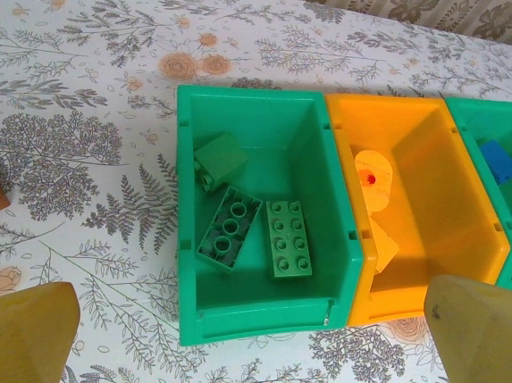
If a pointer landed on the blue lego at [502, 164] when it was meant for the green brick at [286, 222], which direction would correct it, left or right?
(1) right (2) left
(2)
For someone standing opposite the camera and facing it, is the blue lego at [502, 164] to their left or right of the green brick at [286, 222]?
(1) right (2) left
(2)
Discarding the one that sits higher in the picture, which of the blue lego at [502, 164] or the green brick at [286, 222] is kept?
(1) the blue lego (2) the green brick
(2)
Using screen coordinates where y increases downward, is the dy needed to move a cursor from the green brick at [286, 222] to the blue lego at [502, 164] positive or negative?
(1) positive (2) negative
(2)
